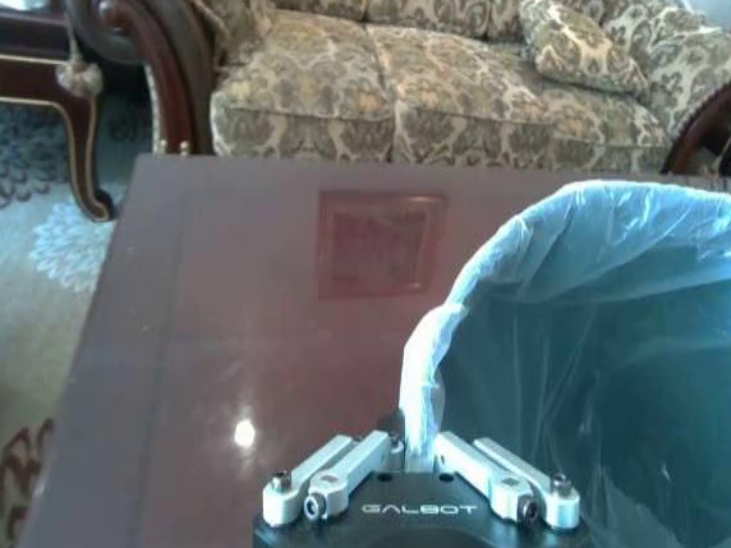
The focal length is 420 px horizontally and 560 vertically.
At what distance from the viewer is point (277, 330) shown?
59.2 centimetres

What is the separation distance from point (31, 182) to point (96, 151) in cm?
37.8

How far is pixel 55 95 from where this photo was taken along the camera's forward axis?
1.20 meters

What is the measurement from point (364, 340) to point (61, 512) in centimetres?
36.4

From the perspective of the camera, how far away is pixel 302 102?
3.955 ft

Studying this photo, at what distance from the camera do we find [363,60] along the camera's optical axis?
138.5cm

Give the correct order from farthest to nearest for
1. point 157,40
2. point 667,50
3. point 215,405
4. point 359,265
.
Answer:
point 667,50 → point 157,40 → point 359,265 → point 215,405

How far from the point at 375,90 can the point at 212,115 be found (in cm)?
47.7

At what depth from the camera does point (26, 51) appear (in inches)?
45.07

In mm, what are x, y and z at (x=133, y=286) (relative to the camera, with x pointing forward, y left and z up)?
(611, 334, -14)

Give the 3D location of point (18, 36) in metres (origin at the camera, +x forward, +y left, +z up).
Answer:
(1.130, 0.899, 0.462)

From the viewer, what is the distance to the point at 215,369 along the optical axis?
53.6 centimetres

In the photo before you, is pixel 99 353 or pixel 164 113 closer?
pixel 99 353

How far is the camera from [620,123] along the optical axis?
1.45 metres

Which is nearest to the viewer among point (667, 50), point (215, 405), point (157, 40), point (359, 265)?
point (215, 405)

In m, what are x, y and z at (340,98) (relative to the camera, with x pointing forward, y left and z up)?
(1.231, 0.072, 0.384)

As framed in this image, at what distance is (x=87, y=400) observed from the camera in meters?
0.49

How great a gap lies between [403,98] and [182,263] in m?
0.83

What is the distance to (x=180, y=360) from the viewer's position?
540 millimetres

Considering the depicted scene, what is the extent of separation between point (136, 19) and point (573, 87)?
1408 mm

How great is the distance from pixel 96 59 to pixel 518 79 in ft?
4.33

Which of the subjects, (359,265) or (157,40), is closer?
(359,265)

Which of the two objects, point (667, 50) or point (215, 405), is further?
point (667, 50)
